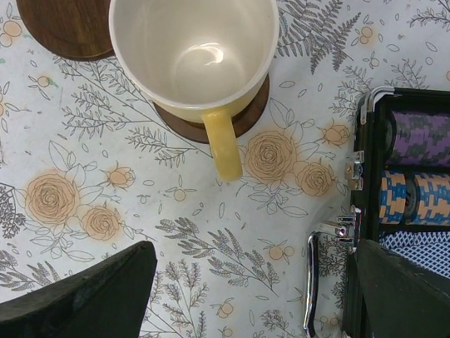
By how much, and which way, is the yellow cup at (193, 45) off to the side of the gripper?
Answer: 1.8 in to the left
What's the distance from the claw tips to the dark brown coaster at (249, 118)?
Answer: roughly 6.1 in
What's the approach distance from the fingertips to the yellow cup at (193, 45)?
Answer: roughly 7.1 in
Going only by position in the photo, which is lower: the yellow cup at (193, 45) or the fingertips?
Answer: the fingertips
